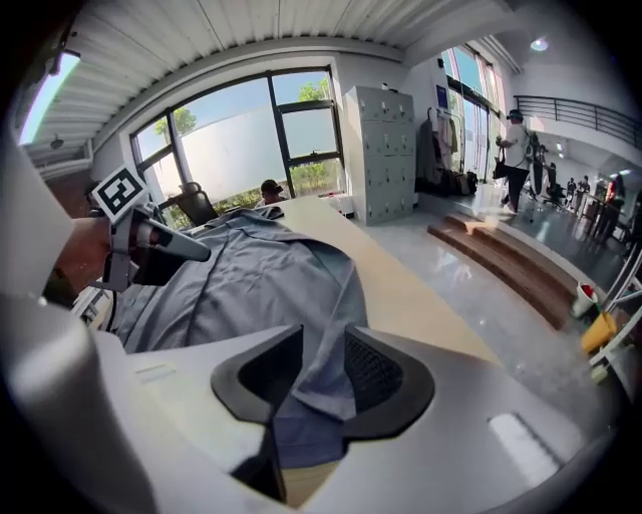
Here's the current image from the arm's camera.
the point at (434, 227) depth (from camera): 161.6 centimeters
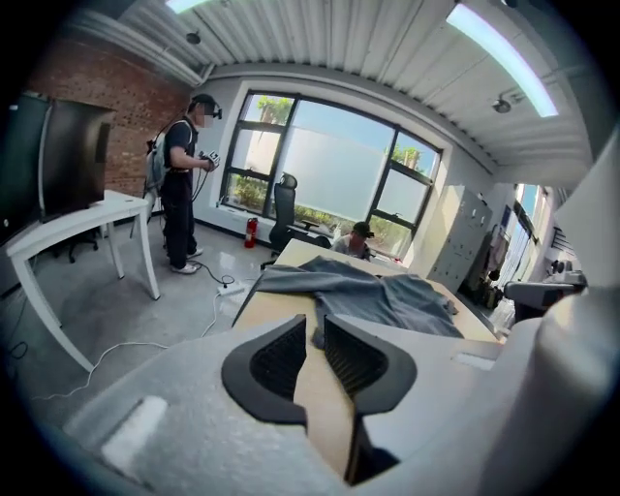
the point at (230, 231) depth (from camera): 218.6 centimeters
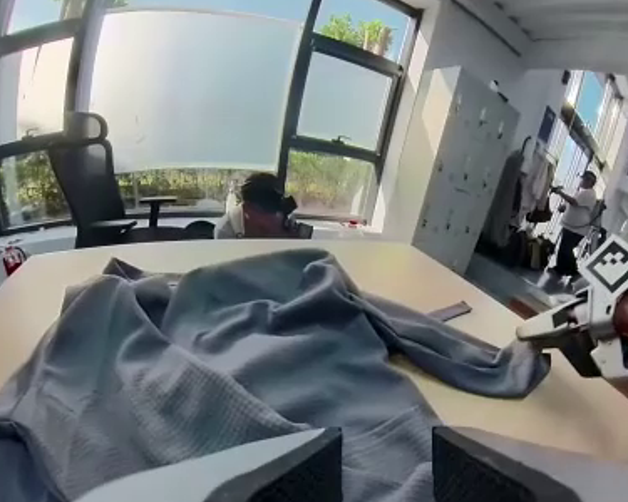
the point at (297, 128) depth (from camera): 209.6 centimeters
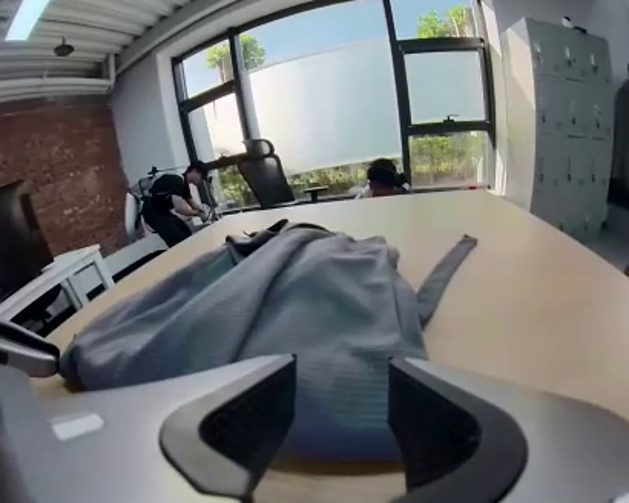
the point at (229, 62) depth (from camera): 211.7 centimeters
